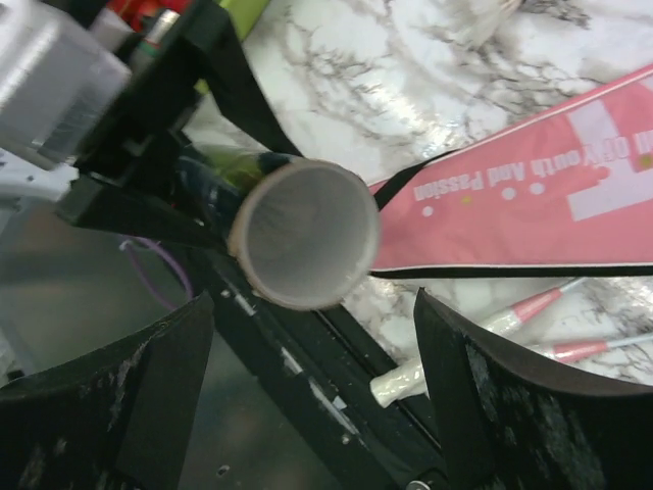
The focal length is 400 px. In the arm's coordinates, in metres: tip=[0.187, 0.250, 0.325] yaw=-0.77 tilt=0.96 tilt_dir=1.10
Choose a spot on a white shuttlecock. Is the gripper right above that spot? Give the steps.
White shuttlecock: pixel (476, 17)
Where the gripper would land: (352, 290)
Error right in the image ≈ 0.051 m
Error up in the image ≈ 0.268 m
Image right, in the arm's axes = (cos(yaw), sin(yaw)) = (cos(-0.77), sin(-0.77)) = (0.718, -0.696)
Image up, in the arm's axes = (-sin(yaw), cos(yaw)) = (0.696, 0.718)
Move = error right × image right + error up × image up = 0.051 × (0.718, -0.696) + 0.268 × (0.696, 0.718) = (0.223, 0.157) m
Goal = tip + move = (0.187, 0.250) + (0.223, 0.157) = (0.410, 0.407) m
Length of the move = √(0.223² + 0.157²) = 0.273 m
Lined up (within 0.02 m)? 0.273 ≥ 0.02, so no
